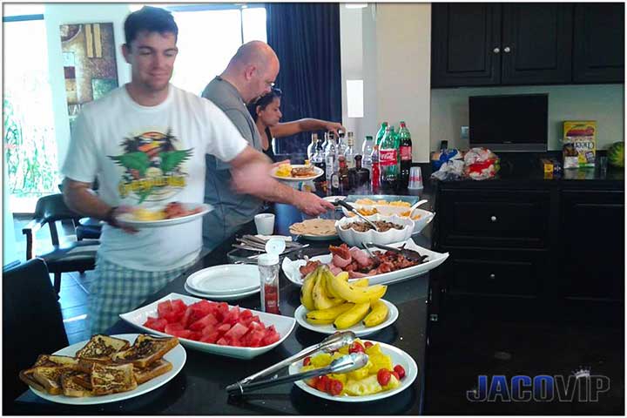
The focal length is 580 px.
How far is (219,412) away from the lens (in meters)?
0.88

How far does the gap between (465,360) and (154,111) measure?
5.81 ft

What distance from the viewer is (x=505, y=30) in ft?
9.56

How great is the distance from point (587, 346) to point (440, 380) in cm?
77

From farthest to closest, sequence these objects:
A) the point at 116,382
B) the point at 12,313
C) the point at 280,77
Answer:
the point at 280,77 → the point at 12,313 → the point at 116,382

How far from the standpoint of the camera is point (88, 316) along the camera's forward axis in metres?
1.35

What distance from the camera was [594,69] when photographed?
289 centimetres

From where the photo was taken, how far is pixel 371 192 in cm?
263

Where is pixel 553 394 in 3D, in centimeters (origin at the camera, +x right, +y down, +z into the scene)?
(86, 67, 209)

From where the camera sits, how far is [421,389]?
0.92m

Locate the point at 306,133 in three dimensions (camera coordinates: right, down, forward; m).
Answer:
(-0.06, -0.57, 4.41)

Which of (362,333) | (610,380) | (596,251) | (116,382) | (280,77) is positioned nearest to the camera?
(116,382)

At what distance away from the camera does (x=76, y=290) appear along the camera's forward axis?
3.23 meters

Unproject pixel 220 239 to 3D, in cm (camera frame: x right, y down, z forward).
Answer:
(-29, 9, 179)

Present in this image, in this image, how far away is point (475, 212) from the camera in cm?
277

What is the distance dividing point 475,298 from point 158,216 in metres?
2.02

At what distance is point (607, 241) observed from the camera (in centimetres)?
268

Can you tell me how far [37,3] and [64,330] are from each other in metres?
0.78

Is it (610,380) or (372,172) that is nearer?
(610,380)

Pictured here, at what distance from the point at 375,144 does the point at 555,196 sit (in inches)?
35.4

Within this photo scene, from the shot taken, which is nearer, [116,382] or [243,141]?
[116,382]

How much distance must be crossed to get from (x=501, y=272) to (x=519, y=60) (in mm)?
1069

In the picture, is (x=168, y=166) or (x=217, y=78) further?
(x=217, y=78)
